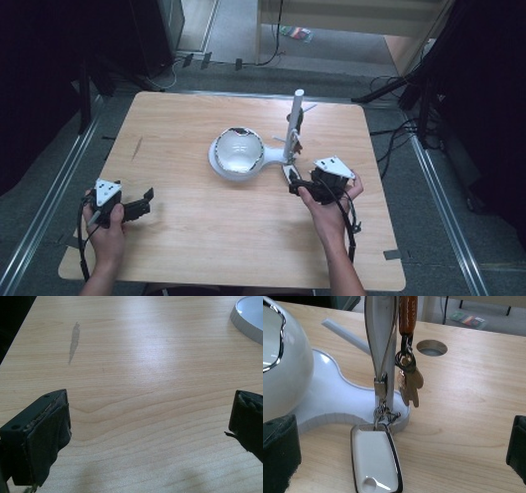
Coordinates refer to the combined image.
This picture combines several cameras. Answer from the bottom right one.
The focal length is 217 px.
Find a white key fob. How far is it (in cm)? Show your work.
Position in the image: (375, 463)
Endpoints: (353, 464), (398, 459)
Span in pixels = √((398 − 353)² + (464 − 459)²) = 45 px
Physical span ≈ 4.1 cm
Distance = focal length × physical span / span in pixels = 217 × 4.1 / 45 = 19.8 cm
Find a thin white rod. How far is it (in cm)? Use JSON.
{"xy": [342, 333], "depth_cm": 17.7}
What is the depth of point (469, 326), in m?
1.714
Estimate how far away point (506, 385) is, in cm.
28.7
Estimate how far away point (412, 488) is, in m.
0.192
